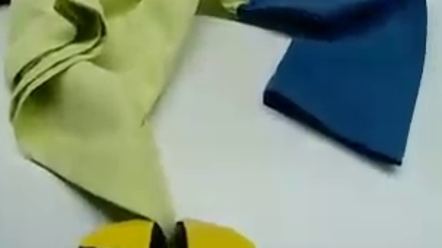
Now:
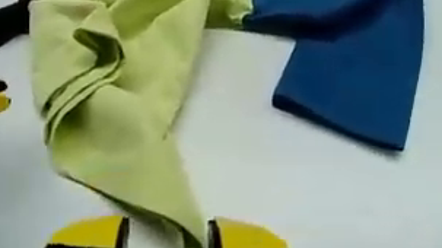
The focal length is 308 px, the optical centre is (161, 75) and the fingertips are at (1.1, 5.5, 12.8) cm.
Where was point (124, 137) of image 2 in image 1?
[97, 120]
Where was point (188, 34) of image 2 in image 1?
[177, 18]
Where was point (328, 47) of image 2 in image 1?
[327, 47]
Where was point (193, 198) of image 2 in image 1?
[166, 193]
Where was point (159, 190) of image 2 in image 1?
[130, 182]
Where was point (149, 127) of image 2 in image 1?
[126, 112]
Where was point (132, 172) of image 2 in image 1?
[101, 160]
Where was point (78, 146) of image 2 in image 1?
[45, 126]
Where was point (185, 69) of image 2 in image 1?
[171, 54]
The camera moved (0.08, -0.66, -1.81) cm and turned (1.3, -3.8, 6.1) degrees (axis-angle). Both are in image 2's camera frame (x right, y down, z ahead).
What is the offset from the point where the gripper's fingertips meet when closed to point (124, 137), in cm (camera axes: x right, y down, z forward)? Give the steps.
Match in image 1: (97, 120)
Lens distortion: small
With the camera's turn undone = (97, 120) rotated by (-1.3, 3.8, -6.1) degrees = (123, 132)
Shift in y = 132 − 137 = -5 px, too small to triangulate
Estimated depth ≈ 17.9 cm
Right of the camera = (x − centre x) × depth ÷ focal length = (124 − 161) × 17.9 ÷ 308 = -2.2 cm
Down from the camera = (y − centre y) × depth ÷ focal length = (137 − 75) × 17.9 ÷ 308 = 3.6 cm
From the fingertips = (right, down, depth) − fingertips = (-2.2, 3.6, 17.9) − (1.1, 5.5, 12.8) = (-3.3, -1.9, 5.1) cm
Is that point where the fingertips would close? no
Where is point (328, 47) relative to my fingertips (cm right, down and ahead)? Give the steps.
Match in image 1: (327, 47)
Lens distortion: too large to triangulate
Estimated depth ≈ 19.1 cm
Right of the camera ≈ 11.6 cm
Down from the camera ≈ -1.9 cm
From the fingertips = (right, down, depth) − fingertips = (11.6, -1.9, 19.1) − (1.1, 5.5, 12.8) = (10.5, -7.4, 6.3) cm
Is that point where the fingertips would close? no
